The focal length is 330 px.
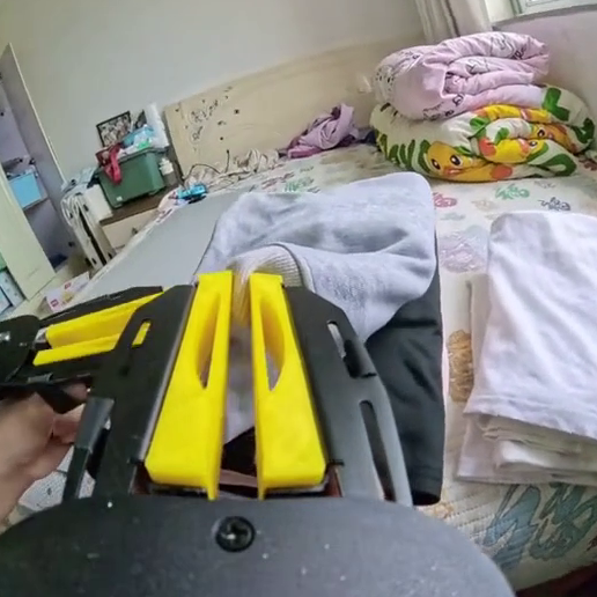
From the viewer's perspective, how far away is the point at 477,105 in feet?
3.369

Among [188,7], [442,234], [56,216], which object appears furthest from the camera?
[56,216]

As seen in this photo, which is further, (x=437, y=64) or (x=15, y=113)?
(x=15, y=113)

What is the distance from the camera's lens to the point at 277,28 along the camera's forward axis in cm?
208.9

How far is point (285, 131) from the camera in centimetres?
246.6

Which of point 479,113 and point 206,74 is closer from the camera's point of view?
point 479,113

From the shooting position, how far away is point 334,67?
2.252 meters

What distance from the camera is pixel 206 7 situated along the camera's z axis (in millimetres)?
1965

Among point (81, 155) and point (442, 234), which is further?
point (81, 155)

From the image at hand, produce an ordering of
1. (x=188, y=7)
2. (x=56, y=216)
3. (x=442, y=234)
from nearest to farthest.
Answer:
(x=442, y=234), (x=188, y=7), (x=56, y=216)

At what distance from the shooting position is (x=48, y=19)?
1783 millimetres

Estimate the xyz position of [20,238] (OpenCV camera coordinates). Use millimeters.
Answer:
(-2576, -553, 2309)

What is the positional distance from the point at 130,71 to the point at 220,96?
88.1 cm

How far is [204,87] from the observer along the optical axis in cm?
230.5

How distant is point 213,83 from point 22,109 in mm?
2056

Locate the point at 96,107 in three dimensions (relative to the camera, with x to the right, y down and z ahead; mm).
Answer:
(-1779, -1775, 2306)

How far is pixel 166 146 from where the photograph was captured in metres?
2.456

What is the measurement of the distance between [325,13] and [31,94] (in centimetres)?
287.9

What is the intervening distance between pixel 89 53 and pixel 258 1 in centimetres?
159.1

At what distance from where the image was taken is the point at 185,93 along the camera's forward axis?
232.0cm

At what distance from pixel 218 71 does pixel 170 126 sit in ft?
2.057

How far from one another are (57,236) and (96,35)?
2179 millimetres

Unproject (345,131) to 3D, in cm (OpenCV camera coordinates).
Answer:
(37.8, -119.8, 222.1)
